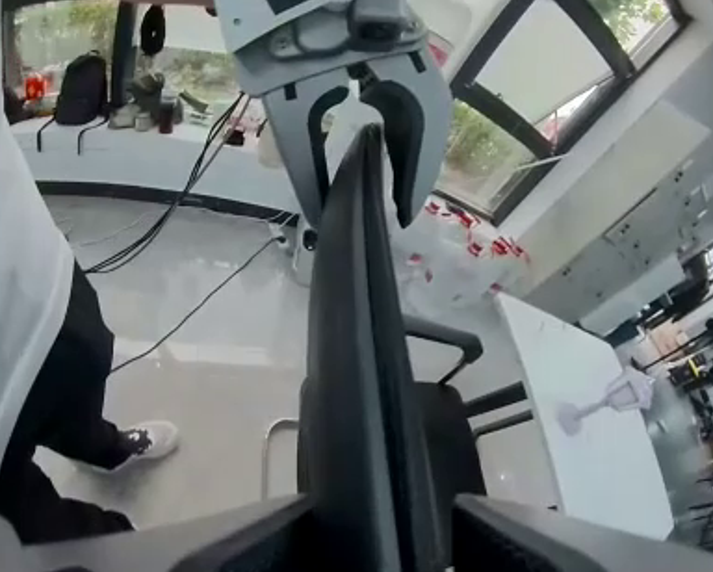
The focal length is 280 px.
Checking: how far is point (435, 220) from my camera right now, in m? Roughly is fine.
1.5
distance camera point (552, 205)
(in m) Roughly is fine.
1.7
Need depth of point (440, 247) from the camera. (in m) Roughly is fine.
1.5
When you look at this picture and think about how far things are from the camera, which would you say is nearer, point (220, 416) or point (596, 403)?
point (596, 403)
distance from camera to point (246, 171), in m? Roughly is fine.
1.4
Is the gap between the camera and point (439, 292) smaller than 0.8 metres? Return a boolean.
false
